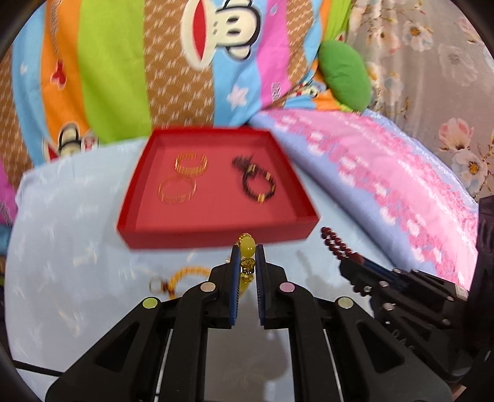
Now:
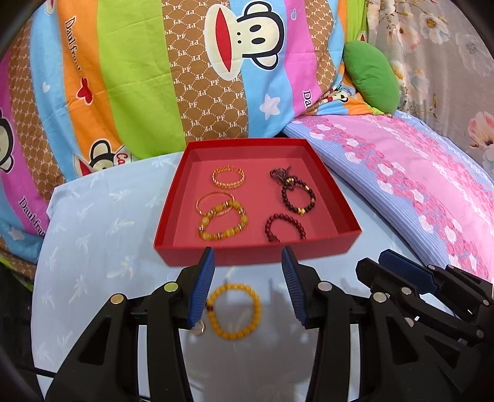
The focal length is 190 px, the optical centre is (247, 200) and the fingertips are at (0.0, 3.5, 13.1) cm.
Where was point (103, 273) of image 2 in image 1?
[69, 259]
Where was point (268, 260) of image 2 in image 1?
[227, 244]
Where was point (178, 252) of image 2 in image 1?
[140, 236]
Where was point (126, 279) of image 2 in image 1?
[91, 263]
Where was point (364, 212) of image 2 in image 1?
[325, 202]
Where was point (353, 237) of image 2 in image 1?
[312, 225]
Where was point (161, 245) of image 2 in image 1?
[123, 229]
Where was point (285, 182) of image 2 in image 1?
[247, 170]
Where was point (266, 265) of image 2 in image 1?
[226, 249]
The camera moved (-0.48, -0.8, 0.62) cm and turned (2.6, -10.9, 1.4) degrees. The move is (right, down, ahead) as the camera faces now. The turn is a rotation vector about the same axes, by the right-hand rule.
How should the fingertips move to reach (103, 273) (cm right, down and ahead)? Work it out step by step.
Match in image 1: (69, 259)
Lens distortion: too large to triangulate
Depth by eye ≈ 20.3 cm
Right of the camera ≈ -20.9 cm
Down from the camera ≈ 10.6 cm
From the fingertips = (right, down, depth) - fingertips = (-20.9, 10.6, 20.3) - (0.0, 3.5, 13.1) = (-20.9, 7.1, 7.2) cm
Is that point where the fingertips would close? no
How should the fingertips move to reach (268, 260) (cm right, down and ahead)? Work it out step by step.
Match in image 1: (227, 244)
Lens distortion: small
With the camera's turn undone = (227, 244) rotated by (-2.6, 10.9, -1.4) degrees = (264, 253)
Disparity in y = 253 - 260 = -7 px, too small to triangulate
Depth by eye ≈ 21.8 cm
Right of the camera ≈ 2.5 cm
Down from the camera ≈ 7.1 cm
From the fingertips = (right, down, depth) - fingertips = (2.5, 7.1, 21.8) - (0.0, 3.5, 13.1) = (2.5, 3.6, 8.7) cm
Is that point where the fingertips would close? no
